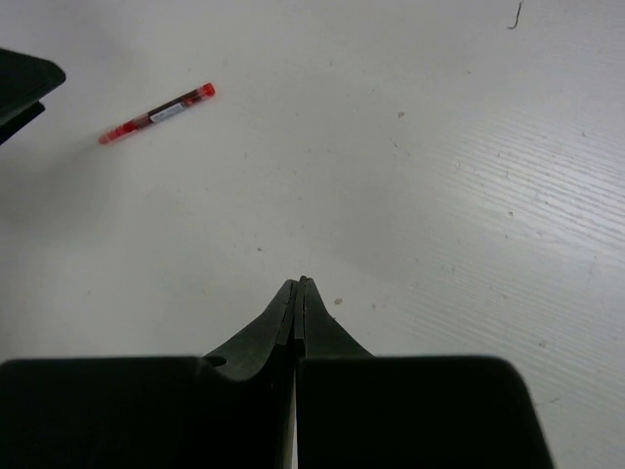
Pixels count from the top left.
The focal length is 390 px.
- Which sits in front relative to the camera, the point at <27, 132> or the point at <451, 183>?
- the point at <451, 183>
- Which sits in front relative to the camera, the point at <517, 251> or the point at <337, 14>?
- the point at <517, 251>
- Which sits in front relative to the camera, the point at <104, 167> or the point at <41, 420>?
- the point at <41, 420>
